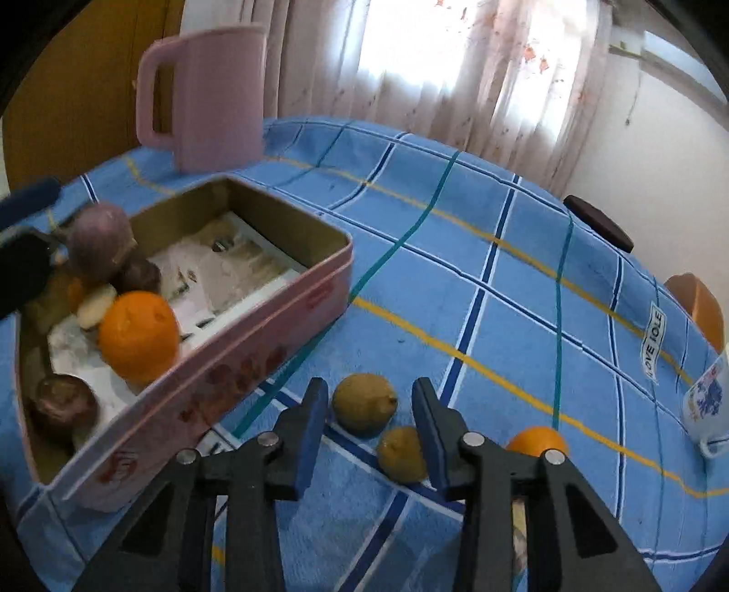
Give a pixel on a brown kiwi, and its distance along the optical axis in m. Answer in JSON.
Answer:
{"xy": [364, 402], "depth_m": 0.114}

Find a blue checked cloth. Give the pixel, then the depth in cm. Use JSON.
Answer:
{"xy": [501, 283], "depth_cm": 21.7}

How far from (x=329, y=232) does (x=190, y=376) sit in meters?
0.104

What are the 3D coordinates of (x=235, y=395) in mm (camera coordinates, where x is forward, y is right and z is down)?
(116, -61, 38)

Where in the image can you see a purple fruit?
(100, 241)

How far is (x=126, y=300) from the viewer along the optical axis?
100mm

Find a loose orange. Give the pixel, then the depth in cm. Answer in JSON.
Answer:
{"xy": [538, 444], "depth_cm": 10.0}

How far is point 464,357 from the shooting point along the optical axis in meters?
0.158

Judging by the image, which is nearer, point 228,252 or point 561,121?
point 228,252

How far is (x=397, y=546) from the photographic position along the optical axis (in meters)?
0.087

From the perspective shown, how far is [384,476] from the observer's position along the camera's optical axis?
10.9cm

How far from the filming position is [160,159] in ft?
0.985

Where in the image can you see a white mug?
(705, 405)

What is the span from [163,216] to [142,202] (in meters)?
0.135

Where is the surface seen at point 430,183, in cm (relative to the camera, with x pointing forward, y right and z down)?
(28.4, 7.0, -14.5)

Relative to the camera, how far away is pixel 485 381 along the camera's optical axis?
0.490 ft

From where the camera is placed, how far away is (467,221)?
0.268 m

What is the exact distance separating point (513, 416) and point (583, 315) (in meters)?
0.155

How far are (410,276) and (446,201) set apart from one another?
131 mm

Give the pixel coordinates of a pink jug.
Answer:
(205, 95)

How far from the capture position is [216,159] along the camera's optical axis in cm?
28.8

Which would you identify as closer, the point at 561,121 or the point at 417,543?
the point at 417,543

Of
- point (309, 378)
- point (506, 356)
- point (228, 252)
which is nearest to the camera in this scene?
point (309, 378)
